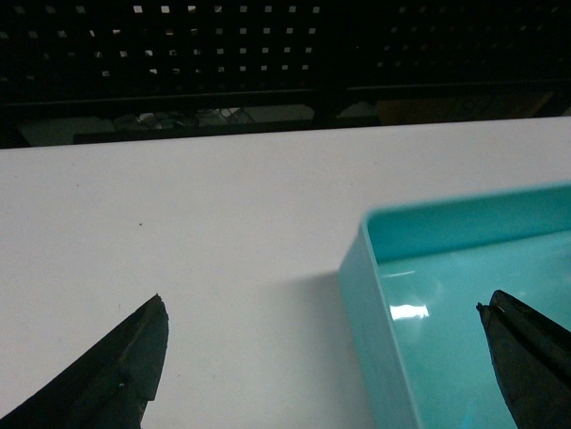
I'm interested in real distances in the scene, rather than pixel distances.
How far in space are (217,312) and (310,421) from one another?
0.345 feet

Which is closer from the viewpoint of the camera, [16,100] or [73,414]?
[73,414]

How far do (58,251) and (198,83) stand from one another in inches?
16.50

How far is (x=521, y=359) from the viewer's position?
0.272 feet

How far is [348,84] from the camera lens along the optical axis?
70.3 centimetres

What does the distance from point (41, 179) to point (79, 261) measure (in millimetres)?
90

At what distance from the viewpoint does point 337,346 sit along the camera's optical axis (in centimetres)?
28.7

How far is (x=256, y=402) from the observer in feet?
0.88

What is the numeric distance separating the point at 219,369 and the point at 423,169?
27.0 centimetres

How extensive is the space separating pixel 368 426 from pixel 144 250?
21.7 cm

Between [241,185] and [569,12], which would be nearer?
[241,185]

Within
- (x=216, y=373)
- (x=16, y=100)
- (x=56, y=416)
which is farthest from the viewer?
(x=16, y=100)

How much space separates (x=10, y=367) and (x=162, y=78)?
480 mm

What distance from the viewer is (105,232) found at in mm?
316

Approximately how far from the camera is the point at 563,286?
1.113ft

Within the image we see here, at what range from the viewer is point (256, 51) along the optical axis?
0.61 metres

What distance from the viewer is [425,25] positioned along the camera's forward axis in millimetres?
628

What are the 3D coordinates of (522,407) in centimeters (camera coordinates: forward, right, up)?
(8.3, 5.3, -4.4)

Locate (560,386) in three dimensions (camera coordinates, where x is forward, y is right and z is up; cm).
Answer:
(7.2, 5.4, -3.4)

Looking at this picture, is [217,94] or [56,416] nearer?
[56,416]

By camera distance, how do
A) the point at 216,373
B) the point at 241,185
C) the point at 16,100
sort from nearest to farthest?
the point at 216,373 < the point at 241,185 < the point at 16,100

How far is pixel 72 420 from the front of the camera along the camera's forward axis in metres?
0.06

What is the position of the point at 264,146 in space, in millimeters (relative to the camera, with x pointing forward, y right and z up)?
(395, -21, 70)
